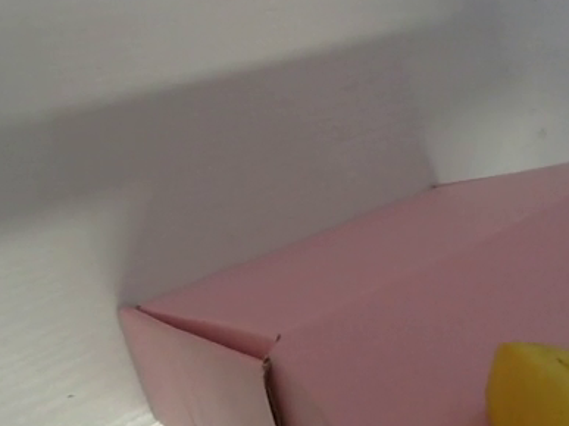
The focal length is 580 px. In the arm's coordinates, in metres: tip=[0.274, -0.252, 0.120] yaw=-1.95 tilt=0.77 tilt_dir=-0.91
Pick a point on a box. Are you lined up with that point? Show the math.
Box: at (438, 331)
Spot straight below the gripper: (84, 315)
Gap right in the image: about 0.044 m
Gap up in the image: about 0.003 m
Image right, in the arm's axes = (cos(yaw), sin(yaw)) = (cos(-1.95), sin(-1.95)) = (-0.370, -0.929)
Image up, in the arm's axes = (-sin(yaw), cos(yaw)) = (0.929, -0.370)
Move = gap right * image right + gap up * image up = 0.044 * (-0.370, -0.929) + 0.003 * (0.929, -0.370) = (-0.013, -0.042) m
Goal = tip + move = (0.274, -0.252) + (-0.013, -0.042) = (0.261, -0.294) m
Distance to move = sqrt((-0.013)^2 + (-0.042)^2) = 0.044 m
Lined up (within 0.02 m)? 0.044 >= 0.02, so no
